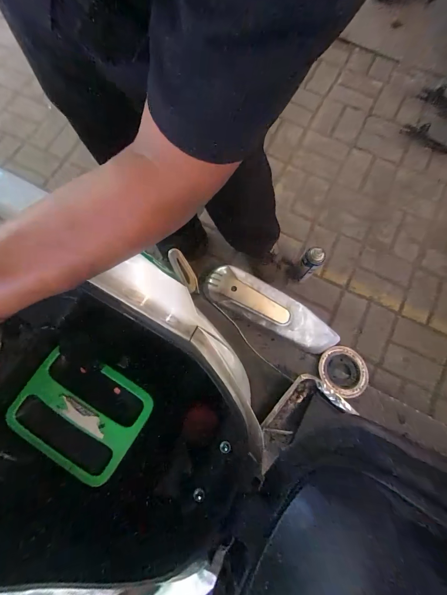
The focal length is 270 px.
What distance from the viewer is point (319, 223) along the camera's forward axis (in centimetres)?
114.0

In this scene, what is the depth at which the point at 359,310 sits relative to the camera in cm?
102.0

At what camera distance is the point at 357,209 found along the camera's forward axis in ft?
3.790

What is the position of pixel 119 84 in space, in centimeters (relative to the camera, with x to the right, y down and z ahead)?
(-15.2, -31.1, 39.7)

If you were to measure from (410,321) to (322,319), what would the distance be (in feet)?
1.631

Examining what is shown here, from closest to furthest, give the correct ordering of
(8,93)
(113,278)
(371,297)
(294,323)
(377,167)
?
(113,278)
(294,323)
(371,297)
(377,167)
(8,93)

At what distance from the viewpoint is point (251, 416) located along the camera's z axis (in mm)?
378

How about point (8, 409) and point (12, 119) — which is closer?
point (8, 409)

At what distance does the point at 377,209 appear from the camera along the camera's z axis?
3.867ft

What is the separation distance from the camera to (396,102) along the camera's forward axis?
1329 mm

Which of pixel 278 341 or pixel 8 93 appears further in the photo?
pixel 8 93

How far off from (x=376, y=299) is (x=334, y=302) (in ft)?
0.659

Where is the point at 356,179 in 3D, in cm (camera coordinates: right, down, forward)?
(58.0, -51.3, 118.4)

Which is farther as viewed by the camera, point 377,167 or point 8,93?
point 8,93

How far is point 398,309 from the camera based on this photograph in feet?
3.427

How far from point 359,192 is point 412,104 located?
0.569m

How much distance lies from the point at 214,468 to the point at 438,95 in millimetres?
1760

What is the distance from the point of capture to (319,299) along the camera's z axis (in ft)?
3.440

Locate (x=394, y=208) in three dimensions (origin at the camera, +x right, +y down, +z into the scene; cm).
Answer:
(73.5, -38.5, 116.9)

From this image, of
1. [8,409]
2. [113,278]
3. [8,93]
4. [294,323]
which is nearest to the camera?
[113,278]

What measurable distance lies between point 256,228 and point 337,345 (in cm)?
51.3

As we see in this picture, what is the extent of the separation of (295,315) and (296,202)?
0.525m

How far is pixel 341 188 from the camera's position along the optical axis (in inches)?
46.30
